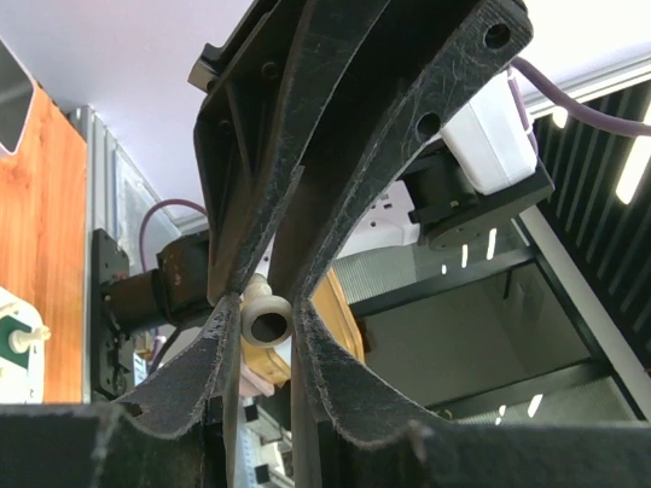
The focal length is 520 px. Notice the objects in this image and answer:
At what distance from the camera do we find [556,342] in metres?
4.558

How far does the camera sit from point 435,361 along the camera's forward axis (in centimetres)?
476.2

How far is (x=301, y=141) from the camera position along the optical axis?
15.2cm

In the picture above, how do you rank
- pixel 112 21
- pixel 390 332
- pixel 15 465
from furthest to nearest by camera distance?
pixel 390 332 > pixel 112 21 > pixel 15 465

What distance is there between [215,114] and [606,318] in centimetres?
470.7

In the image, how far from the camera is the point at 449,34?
15.7 centimetres

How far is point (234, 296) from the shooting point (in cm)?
13.7

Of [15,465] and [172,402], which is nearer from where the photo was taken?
[15,465]

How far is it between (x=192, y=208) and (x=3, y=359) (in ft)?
1.668

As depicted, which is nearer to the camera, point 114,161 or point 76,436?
point 76,436

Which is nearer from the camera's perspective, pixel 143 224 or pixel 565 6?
pixel 143 224

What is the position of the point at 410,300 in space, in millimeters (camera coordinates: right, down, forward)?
(798, 540, 5125)

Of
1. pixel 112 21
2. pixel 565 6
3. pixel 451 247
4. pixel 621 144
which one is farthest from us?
pixel 621 144

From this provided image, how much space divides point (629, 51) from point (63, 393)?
38.35 inches

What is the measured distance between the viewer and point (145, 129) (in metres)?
0.757

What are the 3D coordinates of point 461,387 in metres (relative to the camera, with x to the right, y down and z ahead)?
(1.147, 1.216, 4.562)

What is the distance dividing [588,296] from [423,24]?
187.03 inches

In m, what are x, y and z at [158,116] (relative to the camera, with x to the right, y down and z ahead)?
(-0.245, -0.187, 0.746)

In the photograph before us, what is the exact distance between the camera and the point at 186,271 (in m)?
0.515

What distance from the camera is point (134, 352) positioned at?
0.569m

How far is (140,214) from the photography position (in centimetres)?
75.7

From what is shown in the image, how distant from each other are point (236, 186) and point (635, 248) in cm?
440.2
